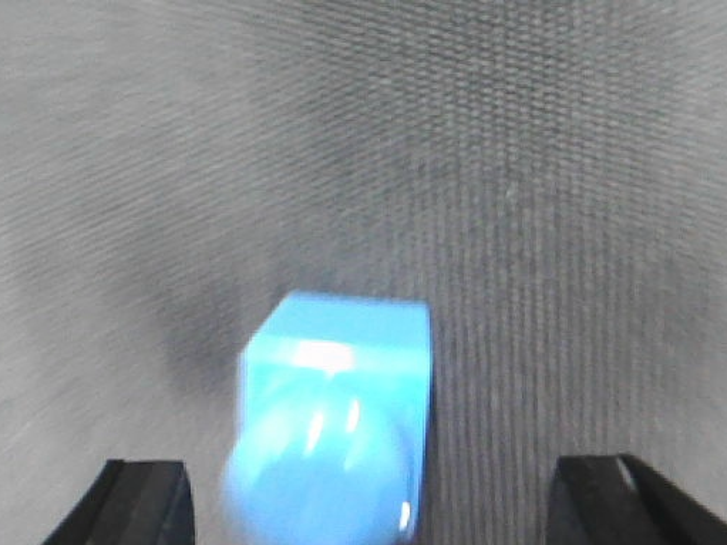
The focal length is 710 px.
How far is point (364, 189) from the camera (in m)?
0.140
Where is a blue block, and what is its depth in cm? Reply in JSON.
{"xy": [322, 477], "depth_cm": 10.4}
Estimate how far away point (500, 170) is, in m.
0.138
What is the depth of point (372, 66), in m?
0.134
